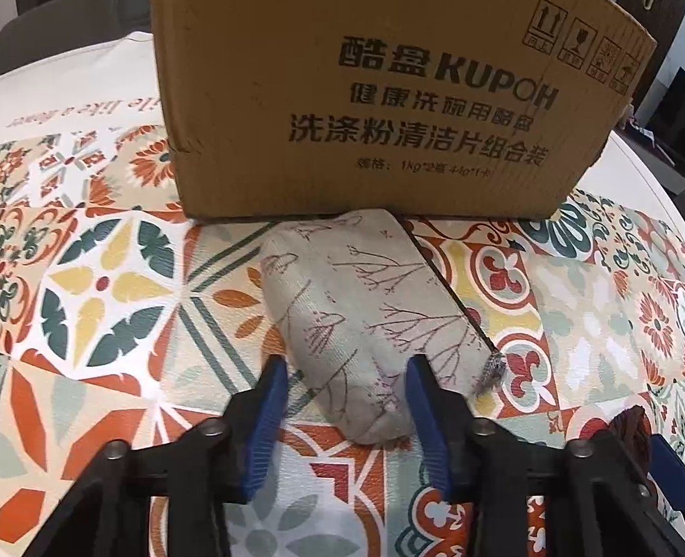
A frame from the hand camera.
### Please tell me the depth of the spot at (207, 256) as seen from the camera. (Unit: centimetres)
15.4 centimetres

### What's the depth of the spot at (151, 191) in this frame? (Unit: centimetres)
17.4 centimetres

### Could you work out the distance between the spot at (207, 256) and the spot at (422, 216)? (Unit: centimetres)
11.9 centimetres

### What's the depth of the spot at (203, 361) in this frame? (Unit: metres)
0.126 metres

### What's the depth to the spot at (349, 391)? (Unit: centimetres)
10.3 centimetres

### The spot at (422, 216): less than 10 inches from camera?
yes

